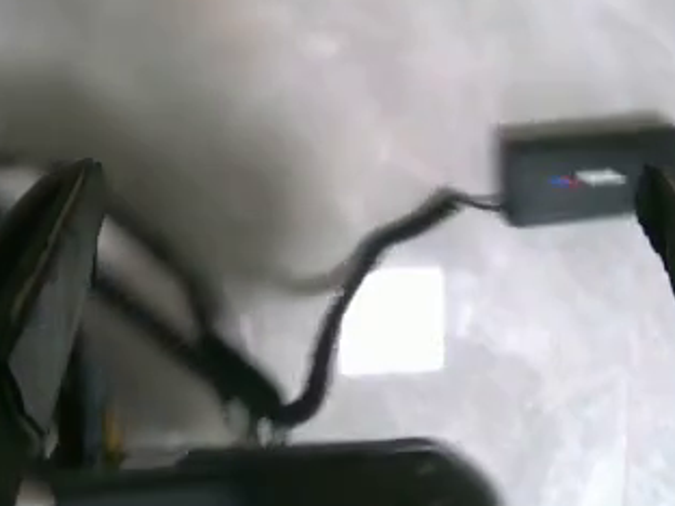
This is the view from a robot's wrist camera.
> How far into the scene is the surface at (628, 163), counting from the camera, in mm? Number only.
769
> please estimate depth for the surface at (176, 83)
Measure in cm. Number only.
73.9
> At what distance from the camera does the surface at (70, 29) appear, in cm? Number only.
72.3
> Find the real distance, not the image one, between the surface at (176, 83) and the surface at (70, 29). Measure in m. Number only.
0.123
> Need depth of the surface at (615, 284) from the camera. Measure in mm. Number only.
811
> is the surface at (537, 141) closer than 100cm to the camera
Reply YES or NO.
YES
